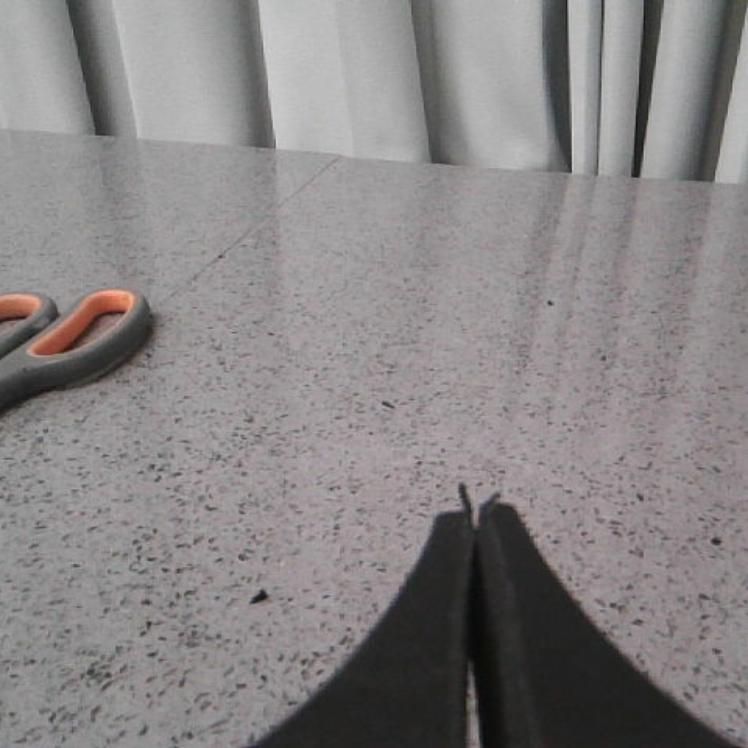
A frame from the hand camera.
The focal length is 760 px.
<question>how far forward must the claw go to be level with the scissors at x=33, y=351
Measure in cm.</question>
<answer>18.1 cm</answer>
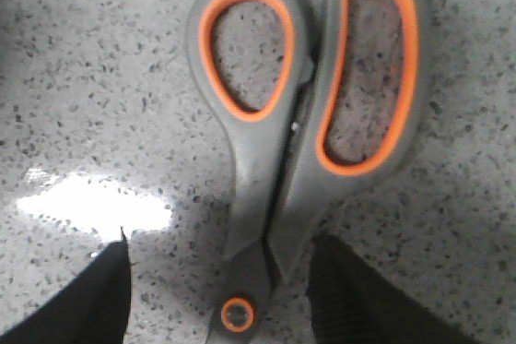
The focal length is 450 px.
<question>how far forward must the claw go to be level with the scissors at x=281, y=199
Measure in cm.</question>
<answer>3.1 cm</answer>
